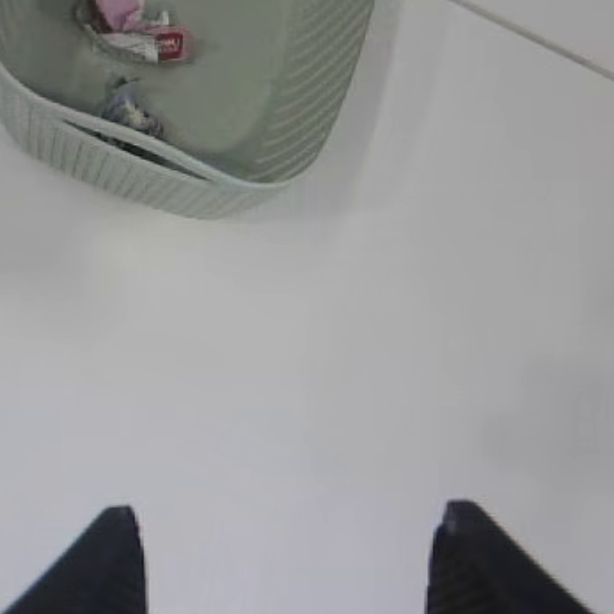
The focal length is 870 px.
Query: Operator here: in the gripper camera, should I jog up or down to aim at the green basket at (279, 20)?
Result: Up.
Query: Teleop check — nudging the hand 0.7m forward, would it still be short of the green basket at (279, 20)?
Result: No.
